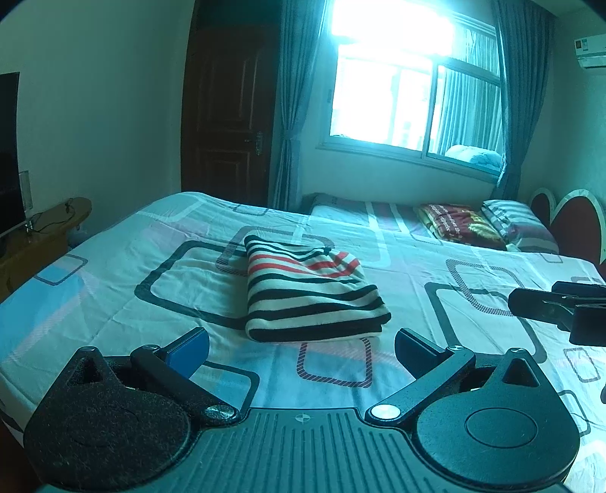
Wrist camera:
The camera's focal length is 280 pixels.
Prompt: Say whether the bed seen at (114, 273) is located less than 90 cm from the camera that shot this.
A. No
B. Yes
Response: B

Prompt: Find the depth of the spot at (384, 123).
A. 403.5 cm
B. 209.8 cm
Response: B

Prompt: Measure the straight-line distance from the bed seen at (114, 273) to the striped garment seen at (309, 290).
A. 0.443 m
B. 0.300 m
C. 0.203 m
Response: A

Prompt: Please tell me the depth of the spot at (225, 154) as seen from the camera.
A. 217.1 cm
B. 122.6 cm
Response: A

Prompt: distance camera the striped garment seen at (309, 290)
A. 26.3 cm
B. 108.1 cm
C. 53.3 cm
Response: C

